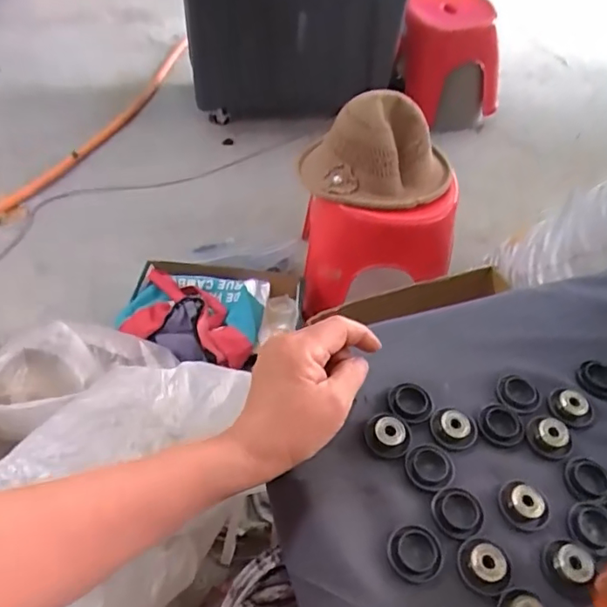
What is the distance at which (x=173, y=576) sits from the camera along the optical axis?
0.609 meters

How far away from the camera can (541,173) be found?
1558mm

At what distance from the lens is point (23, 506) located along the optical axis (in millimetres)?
310

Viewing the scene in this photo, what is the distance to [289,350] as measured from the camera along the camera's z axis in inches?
13.91

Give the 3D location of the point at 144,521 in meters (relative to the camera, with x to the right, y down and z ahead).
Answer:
(-0.094, 0.129, 0.319)

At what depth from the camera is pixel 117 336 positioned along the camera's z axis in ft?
2.548

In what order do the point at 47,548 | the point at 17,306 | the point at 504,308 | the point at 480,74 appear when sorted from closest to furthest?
the point at 47,548
the point at 504,308
the point at 17,306
the point at 480,74

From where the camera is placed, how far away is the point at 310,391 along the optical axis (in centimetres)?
34.8

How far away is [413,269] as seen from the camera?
40.39 inches

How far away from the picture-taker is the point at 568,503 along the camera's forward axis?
372mm

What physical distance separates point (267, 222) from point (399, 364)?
1076 millimetres

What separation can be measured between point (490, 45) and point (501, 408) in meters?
1.540

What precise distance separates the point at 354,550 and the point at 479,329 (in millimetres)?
222

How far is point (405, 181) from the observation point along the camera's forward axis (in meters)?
1.018

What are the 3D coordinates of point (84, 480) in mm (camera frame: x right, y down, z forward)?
(-132, 107, 327)

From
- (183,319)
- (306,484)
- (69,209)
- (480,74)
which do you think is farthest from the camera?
(480,74)

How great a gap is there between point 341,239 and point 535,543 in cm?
72.7

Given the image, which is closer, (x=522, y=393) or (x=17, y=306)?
(x=522, y=393)

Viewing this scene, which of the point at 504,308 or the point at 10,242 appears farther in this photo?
the point at 10,242

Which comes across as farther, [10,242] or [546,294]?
[10,242]

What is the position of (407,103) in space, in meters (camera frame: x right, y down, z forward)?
(0.185, -0.356, 0.964)

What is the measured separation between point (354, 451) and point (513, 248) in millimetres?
869

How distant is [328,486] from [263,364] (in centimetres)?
9.2
